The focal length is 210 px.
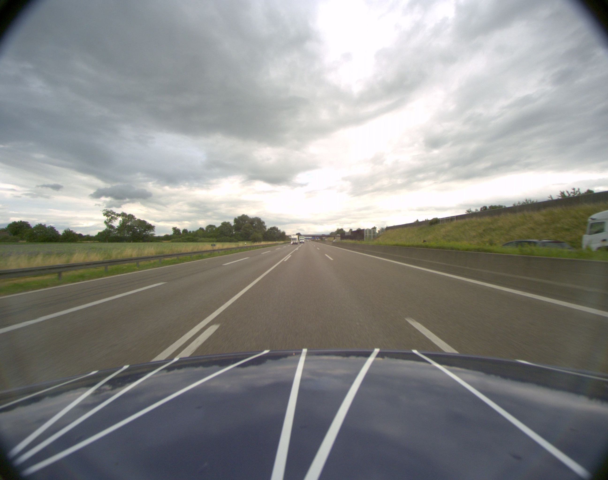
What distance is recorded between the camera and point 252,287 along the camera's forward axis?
25.0ft

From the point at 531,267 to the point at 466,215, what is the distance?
186ft

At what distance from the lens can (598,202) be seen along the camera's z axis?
92.4ft

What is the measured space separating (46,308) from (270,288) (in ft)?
19.6

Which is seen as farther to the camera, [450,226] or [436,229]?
[436,229]

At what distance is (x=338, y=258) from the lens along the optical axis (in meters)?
18.1

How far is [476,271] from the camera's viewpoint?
7.85m

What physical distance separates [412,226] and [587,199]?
4798 cm

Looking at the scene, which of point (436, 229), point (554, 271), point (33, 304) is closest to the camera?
point (554, 271)

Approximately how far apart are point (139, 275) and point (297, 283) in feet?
29.3

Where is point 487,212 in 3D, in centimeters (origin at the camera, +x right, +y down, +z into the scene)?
(3887, -629, 4560)

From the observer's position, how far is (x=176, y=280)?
9.25m

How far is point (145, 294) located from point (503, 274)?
1162 centimetres

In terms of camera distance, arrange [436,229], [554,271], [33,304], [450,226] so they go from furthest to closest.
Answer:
[436,229]
[450,226]
[33,304]
[554,271]

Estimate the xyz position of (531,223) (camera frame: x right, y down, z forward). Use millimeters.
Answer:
(34107, -2841, 32185)

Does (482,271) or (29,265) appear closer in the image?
(482,271)

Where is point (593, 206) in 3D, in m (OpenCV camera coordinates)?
(36.85, -4.55, 27.27)

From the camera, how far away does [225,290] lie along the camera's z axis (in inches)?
290

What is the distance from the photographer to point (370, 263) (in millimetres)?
13526

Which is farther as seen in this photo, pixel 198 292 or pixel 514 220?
pixel 514 220

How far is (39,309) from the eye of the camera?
222 inches

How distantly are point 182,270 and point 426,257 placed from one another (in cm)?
1390

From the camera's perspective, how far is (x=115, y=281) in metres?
9.44
